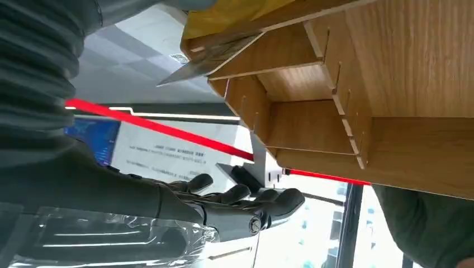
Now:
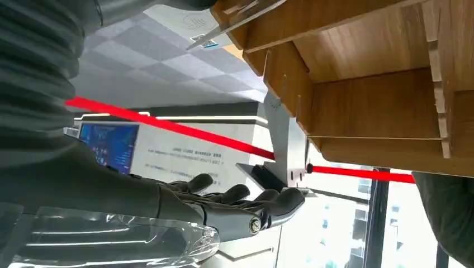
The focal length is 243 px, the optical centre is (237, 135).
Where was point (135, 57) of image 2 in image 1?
[119, 53]
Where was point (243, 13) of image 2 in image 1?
[207, 52]
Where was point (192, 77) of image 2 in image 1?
hidden
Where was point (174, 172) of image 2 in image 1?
[155, 170]
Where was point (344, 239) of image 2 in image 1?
[322, 240]
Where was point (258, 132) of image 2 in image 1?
[240, 132]
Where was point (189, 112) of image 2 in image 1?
[173, 110]
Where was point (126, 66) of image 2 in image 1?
[110, 61]
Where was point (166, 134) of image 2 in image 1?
[148, 131]
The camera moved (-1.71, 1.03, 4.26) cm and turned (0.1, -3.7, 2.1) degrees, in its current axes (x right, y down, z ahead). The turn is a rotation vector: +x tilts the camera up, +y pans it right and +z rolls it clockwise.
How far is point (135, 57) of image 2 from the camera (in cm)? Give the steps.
In image 1: (119, 53)
Lens distortion: small
With the camera's turn undone = (119, 53) rotated by (-0.1, 3.7, -2.1) degrees = (135, 60)
Disparity in y = 60 - 57 = 3 px, too small to triangulate
Depth by eye ≈ 240.8 cm
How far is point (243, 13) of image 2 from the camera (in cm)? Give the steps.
In image 1: (207, 52)
Lens distortion: small
With the camera's turn undone = (207, 52) rotated by (-0.1, 3.7, -2.1) degrees = (220, 54)
Disparity in y = 54 - 13 = 41 px
Pixels from centre = 54 - 135 = -81 px
Depth = (focal length · move down - pixels from centre · move ahead) / disparity = (243 · 1.03 - (-81) · 4.26) / 41 = (250.29 - (-345.06)) / 41 = 595.35 / 41 = 14.5 cm
